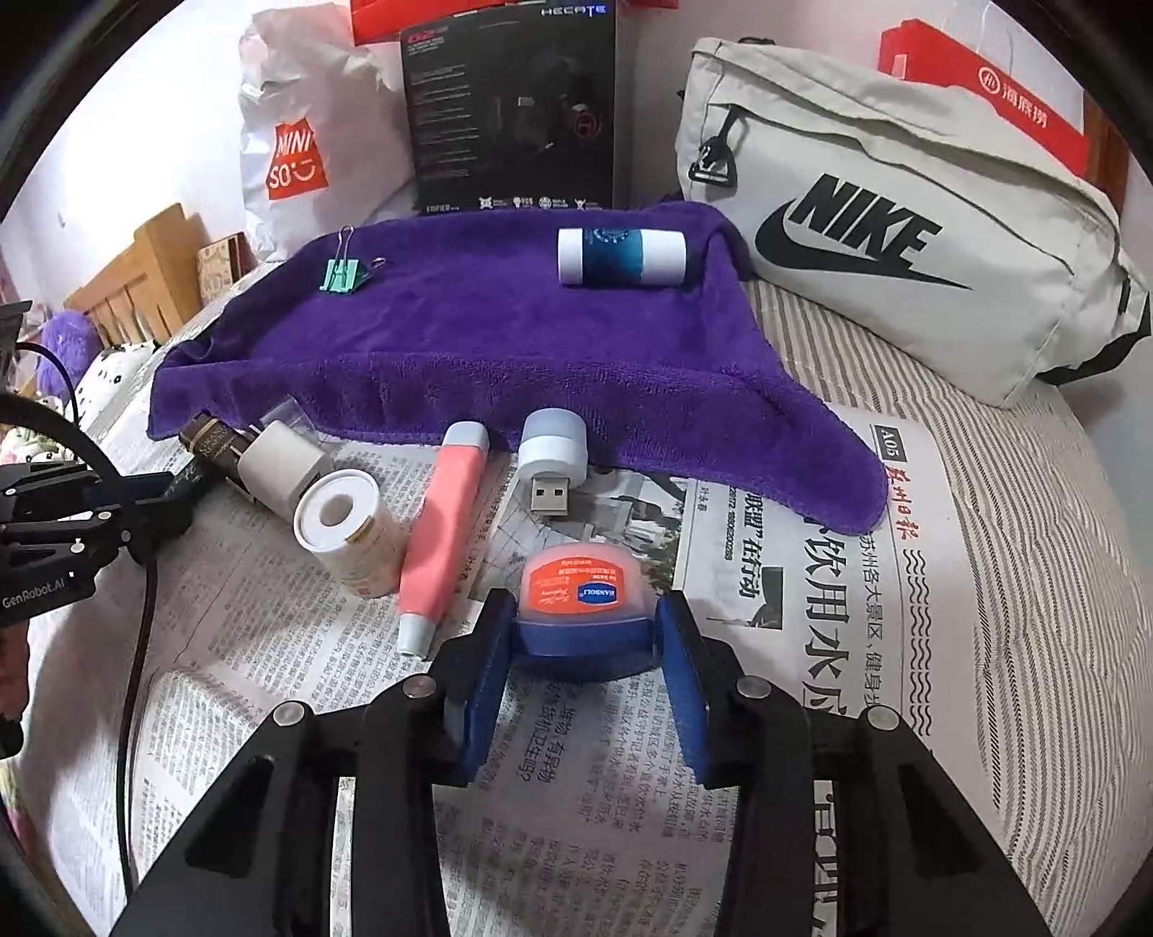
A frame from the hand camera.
Q1. 40 mm: is the small white USB lamp wider than that? Return a boolean.
A1. false

Q2. Identify whichever of the white plug adapter and the orange lid lies farther from the camera. Answer in a sentence.
A2. The white plug adapter is further away.

Q3. How big is the small white USB lamp along its longest side? Answer in a sentence.
A3. My estimate is 36 mm.

